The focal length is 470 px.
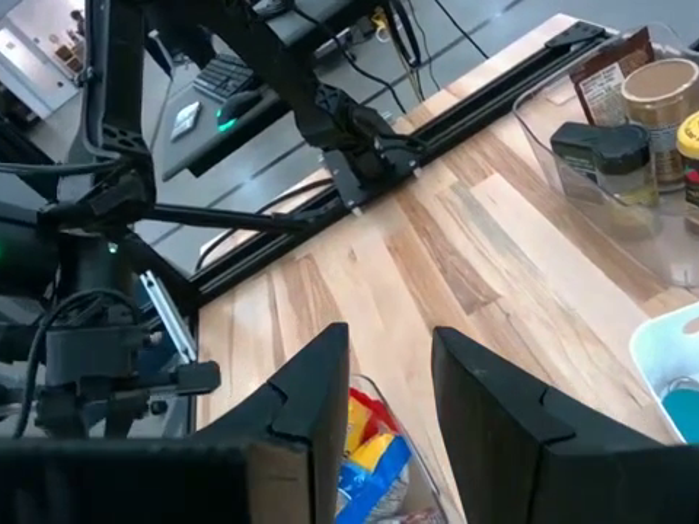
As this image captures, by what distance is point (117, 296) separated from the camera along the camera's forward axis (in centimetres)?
34.5

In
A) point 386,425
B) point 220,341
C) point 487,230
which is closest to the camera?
point 386,425

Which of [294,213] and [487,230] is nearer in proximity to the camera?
[487,230]

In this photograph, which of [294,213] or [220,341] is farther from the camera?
[294,213]

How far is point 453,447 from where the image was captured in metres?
0.087

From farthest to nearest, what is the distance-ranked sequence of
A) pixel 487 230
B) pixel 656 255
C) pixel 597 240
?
pixel 487 230
pixel 597 240
pixel 656 255

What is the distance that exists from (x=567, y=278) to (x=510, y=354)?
0.321 feet

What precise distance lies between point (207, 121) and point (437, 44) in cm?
238.1

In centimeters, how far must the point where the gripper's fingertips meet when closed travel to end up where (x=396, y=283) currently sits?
47.9

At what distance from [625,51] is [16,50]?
5.530m

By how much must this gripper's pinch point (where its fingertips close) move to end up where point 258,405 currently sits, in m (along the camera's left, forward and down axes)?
(0.023, -0.042, 0.001)

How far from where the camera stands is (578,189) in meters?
0.479

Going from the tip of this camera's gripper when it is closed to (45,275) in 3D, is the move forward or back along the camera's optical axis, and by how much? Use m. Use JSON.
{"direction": "forward", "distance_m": 0.236}

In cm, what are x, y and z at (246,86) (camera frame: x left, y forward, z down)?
(24.8, 114.5, -42.5)

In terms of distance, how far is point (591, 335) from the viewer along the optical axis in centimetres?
41.8

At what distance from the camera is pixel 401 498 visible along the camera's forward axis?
1.111 ft

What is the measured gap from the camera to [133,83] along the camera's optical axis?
1.341ft

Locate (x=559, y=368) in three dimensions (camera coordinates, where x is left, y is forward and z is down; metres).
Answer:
(-0.185, 0.413, 0.094)

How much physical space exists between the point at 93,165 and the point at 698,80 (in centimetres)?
50.2

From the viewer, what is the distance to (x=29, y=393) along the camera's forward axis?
1.016 ft

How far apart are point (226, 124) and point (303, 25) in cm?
28.6

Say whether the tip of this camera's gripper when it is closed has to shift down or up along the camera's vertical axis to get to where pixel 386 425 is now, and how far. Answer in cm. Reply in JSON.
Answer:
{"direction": "down", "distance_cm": 9.8}

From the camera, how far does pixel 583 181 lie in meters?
0.456

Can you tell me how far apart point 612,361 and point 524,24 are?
287.8cm

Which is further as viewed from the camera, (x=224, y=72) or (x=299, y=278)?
(x=224, y=72)

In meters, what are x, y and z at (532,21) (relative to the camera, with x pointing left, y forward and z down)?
(-1.057, 2.726, -1.393)

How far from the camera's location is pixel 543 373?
0.417m
